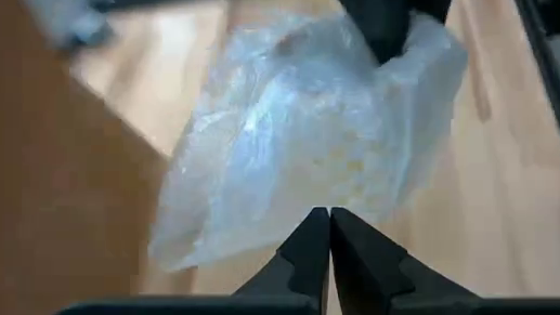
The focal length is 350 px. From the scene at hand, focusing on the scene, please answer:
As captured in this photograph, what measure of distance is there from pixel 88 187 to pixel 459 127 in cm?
40.6

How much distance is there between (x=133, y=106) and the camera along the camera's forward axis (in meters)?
0.577

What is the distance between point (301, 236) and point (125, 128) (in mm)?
353

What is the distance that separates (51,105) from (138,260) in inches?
7.61

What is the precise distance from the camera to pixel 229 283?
381 millimetres

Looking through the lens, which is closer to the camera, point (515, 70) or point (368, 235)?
point (368, 235)

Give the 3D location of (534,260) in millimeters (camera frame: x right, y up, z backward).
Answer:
(239, -97, -313)

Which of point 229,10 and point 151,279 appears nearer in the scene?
point 151,279

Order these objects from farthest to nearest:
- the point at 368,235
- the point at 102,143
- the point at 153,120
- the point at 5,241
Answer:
the point at 153,120 → the point at 102,143 → the point at 5,241 → the point at 368,235

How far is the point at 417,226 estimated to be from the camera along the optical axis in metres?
0.361

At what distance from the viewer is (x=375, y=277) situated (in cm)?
6.3

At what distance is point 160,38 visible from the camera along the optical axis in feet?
2.180

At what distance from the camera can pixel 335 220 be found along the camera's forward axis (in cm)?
9.4

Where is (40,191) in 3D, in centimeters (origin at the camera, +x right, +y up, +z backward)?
(-18.4, -2.6, -27.7)

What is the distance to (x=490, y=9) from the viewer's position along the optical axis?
1.634 feet

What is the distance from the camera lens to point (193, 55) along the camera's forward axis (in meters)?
0.614

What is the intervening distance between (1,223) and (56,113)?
94 mm

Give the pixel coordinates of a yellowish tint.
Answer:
(339,163)
